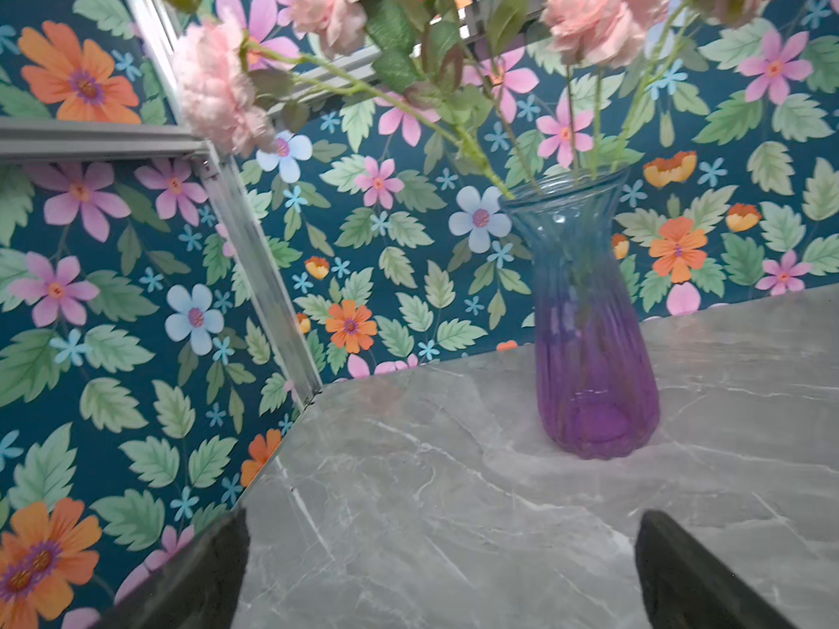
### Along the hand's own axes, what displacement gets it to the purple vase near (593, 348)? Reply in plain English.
Shift 122 mm to the right, 83 mm down and 208 mm forward.

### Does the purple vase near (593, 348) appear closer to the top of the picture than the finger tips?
Yes.

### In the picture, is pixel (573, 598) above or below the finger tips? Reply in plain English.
Pixel (573, 598) appears below the finger tips in the picture.

